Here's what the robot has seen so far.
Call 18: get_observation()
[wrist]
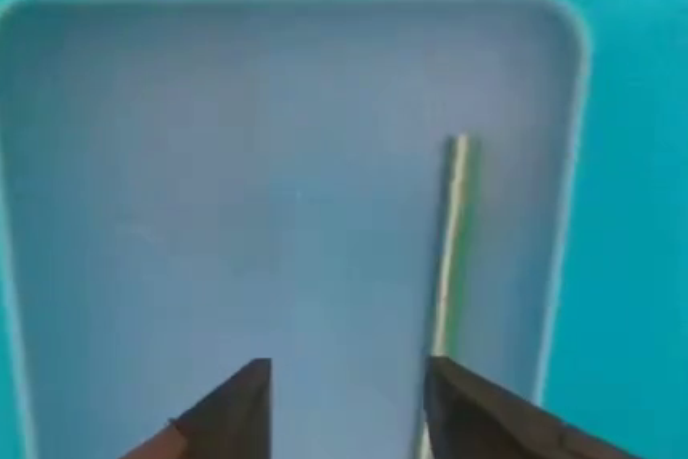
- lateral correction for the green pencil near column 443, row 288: 3 centimetres right
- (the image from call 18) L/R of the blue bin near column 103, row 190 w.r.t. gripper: left
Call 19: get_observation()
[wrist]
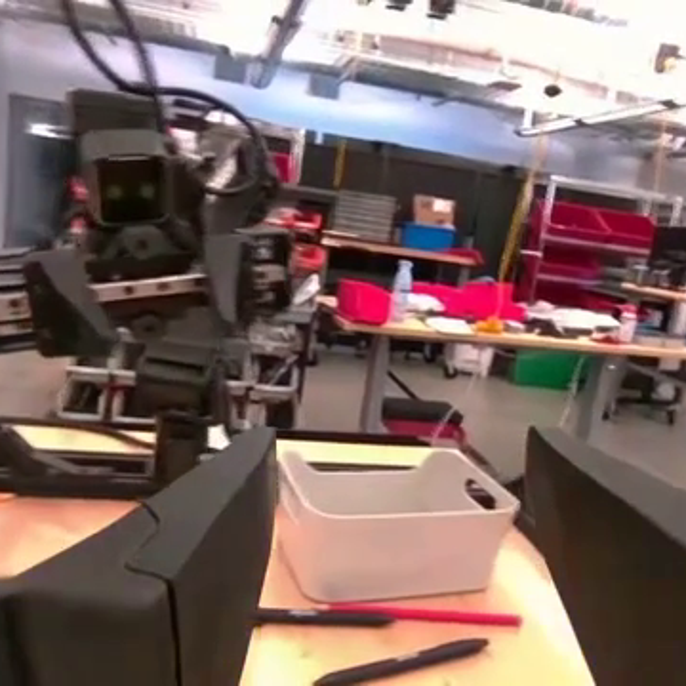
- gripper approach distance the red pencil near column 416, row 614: 29 centimetres
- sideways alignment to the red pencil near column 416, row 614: 5 centimetres right
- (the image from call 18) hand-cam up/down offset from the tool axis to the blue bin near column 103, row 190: 3 centimetres up
